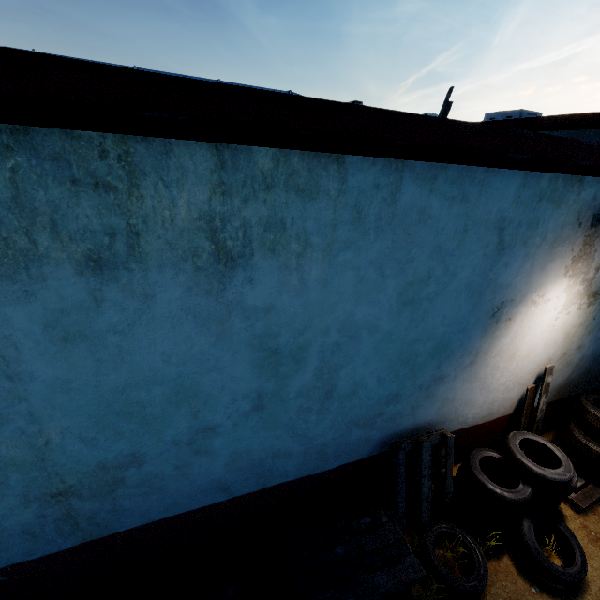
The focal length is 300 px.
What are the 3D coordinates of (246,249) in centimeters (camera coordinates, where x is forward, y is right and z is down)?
(197, -35, -33)

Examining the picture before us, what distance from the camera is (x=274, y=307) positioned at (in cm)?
223

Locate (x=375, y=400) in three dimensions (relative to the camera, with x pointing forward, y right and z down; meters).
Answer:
(3.13, 0.79, 1.05)

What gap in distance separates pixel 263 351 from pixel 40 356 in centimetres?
140

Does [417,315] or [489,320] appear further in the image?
[489,320]

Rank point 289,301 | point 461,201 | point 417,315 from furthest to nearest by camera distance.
point 417,315, point 461,201, point 289,301

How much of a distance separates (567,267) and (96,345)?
14.7ft

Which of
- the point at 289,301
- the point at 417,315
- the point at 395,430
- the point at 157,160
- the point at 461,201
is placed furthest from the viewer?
the point at 395,430

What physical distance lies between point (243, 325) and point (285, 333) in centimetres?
35

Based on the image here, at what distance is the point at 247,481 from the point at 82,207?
2759mm

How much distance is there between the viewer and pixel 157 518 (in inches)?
109

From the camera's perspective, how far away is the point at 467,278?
111 inches

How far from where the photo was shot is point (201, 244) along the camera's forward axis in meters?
1.85

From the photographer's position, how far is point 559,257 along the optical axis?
3.15 m

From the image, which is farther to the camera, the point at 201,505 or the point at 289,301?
the point at 201,505

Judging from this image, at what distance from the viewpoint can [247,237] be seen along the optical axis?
193 cm

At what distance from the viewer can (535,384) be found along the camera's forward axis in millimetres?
4145

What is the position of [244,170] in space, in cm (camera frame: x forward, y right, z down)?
(176, -33, -76)

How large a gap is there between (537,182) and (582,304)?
6.99 ft

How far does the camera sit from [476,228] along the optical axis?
2578 millimetres

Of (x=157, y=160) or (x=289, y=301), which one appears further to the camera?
(x=289, y=301)

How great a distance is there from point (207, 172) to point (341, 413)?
248 centimetres

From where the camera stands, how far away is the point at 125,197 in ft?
5.30
